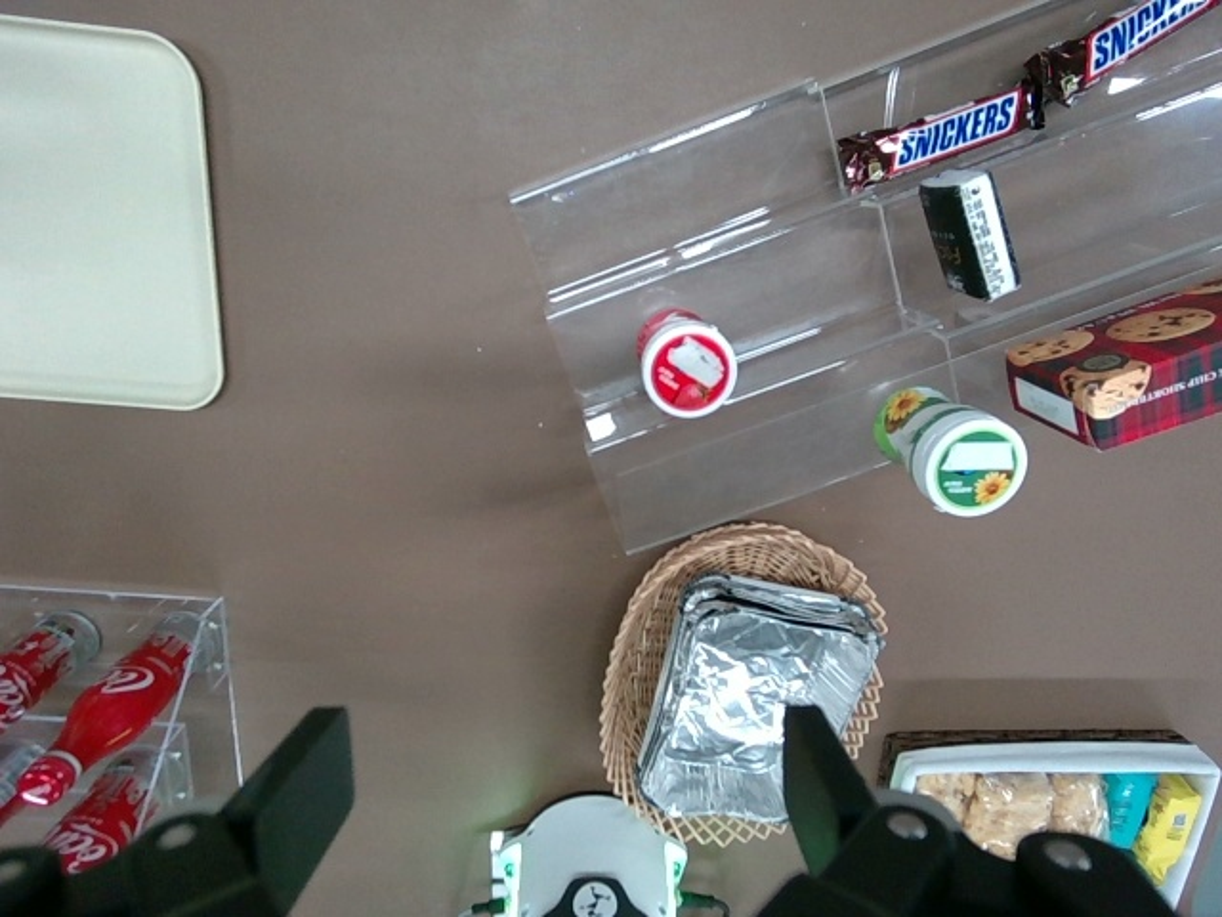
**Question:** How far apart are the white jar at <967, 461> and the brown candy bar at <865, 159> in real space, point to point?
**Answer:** 21.5 cm

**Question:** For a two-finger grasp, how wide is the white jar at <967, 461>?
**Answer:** 4.9 cm

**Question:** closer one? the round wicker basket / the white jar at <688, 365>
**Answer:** the white jar

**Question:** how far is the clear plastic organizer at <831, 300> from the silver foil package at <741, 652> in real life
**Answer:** 27.3 cm

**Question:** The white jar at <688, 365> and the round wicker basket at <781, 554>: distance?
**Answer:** 26.1 cm

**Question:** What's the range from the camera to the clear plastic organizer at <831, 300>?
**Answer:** 57.4 cm

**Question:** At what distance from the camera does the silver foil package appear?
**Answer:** 56.5 cm

